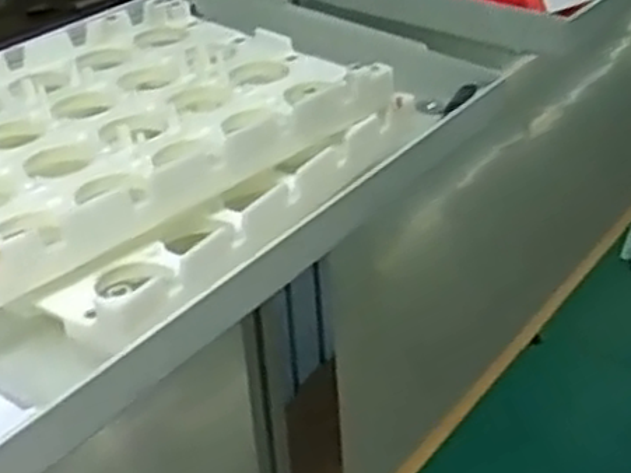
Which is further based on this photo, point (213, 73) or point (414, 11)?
point (414, 11)

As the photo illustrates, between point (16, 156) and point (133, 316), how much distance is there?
5.10 inches

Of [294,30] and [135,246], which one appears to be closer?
[135,246]

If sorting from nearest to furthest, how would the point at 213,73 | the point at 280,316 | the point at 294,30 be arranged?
the point at 213,73
the point at 294,30
the point at 280,316

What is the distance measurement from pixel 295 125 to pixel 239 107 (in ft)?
0.123

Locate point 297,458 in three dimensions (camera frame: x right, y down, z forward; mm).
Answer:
(-17, 205, 923)

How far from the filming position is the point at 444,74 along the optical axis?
0.637 metres

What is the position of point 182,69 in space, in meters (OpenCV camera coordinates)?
(-0.071, -0.090, 0.522)

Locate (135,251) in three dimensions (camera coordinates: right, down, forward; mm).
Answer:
(-78, 6, 422)

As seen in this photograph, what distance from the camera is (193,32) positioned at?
0.582 metres

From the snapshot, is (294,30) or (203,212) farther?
(294,30)

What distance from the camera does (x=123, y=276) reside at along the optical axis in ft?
1.371

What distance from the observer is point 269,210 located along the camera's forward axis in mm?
435

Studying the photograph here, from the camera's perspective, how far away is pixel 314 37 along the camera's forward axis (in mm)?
668

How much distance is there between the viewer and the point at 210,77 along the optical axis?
519 mm

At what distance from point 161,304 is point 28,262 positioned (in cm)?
5.4

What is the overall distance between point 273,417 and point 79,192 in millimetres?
523

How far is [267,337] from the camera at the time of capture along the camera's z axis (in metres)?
0.861

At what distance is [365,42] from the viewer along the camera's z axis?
65.4 centimetres

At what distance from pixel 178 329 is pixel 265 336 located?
1.588ft

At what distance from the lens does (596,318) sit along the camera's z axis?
144.1 cm

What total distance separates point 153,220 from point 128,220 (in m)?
0.014

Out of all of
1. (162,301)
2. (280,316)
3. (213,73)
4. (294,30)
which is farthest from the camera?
(280,316)
